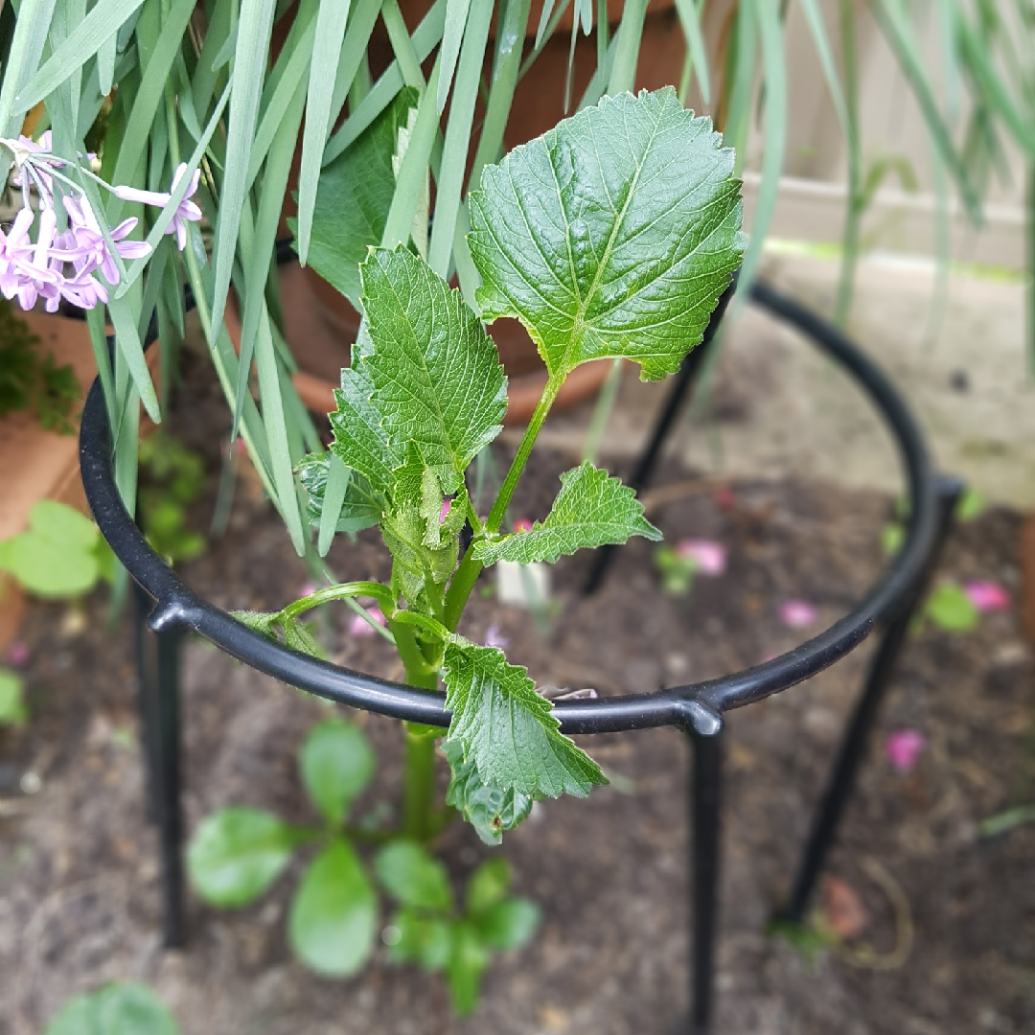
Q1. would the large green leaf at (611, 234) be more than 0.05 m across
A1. Yes

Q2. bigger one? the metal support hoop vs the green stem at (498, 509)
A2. The metal support hoop

